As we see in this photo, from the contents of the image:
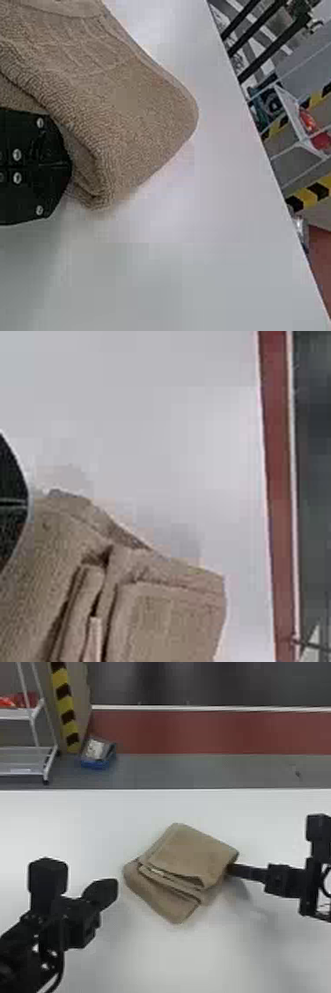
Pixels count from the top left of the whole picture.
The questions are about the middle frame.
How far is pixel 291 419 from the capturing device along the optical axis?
3101 millimetres

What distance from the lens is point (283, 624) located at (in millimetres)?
3365

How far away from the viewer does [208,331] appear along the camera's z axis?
39.7 centimetres

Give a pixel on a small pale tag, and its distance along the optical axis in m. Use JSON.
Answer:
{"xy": [93, 641], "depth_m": 0.255}

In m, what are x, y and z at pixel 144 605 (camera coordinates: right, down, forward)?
(-0.013, 0.069, 0.292)

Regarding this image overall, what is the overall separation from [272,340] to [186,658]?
106.59 inches

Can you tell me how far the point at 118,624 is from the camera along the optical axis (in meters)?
0.27

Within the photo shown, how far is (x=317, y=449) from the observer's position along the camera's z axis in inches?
144.02

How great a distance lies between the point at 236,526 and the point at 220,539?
33mm

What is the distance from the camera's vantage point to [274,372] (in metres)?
2.82

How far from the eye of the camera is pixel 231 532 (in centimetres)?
47.5

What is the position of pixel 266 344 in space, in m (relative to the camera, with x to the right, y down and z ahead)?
(0.585, -0.881, 2.684)

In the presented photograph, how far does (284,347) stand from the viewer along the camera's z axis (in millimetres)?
2891
